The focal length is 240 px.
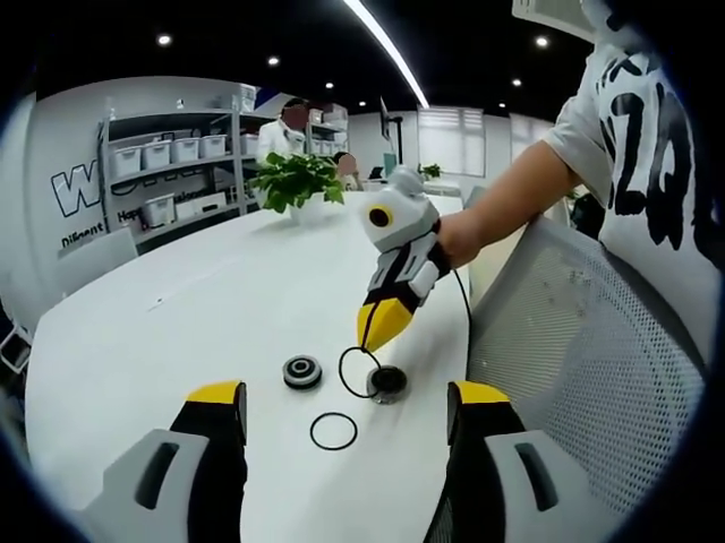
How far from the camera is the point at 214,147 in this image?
1.826 meters

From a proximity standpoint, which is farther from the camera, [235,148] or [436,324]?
[235,148]

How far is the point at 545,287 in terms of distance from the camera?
0.215 meters

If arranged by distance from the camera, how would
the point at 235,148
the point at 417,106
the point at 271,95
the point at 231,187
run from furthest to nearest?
the point at 417,106, the point at 271,95, the point at 231,187, the point at 235,148

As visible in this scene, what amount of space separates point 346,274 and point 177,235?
2.559 metres

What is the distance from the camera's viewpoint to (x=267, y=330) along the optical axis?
0.329 meters

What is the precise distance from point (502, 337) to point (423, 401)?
5.36 inches

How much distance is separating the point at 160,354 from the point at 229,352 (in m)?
0.128

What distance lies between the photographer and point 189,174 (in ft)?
6.979

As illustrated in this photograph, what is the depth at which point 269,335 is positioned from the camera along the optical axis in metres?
0.320

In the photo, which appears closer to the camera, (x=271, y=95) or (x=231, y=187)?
(x=231, y=187)

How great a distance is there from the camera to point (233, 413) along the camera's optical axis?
0.075 metres

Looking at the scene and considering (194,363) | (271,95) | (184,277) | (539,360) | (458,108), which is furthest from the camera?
(458,108)

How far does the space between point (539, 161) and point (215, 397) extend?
40.9 centimetres

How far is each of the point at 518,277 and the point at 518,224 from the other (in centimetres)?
7.5

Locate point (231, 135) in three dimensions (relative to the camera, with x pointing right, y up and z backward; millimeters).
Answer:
(-1332, 1517, -2011)

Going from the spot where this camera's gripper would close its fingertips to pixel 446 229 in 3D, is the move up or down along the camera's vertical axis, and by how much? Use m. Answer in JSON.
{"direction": "up", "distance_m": 0.111}

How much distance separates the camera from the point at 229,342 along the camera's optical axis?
30.2 centimetres

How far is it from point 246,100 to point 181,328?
9.367ft

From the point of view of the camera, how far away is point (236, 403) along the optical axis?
0.082m

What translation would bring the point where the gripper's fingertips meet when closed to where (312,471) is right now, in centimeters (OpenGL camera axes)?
(-4.0, -10.6, -3.4)

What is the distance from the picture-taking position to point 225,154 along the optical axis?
211.3 cm

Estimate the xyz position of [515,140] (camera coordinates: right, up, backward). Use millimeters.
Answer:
(3571, 2998, -3800)

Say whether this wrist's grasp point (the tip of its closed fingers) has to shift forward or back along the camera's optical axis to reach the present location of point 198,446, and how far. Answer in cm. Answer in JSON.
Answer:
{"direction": "back", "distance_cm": 6.7}

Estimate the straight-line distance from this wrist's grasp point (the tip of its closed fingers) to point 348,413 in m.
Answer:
0.120

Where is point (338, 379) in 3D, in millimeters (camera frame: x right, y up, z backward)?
(-19, -116, -249)
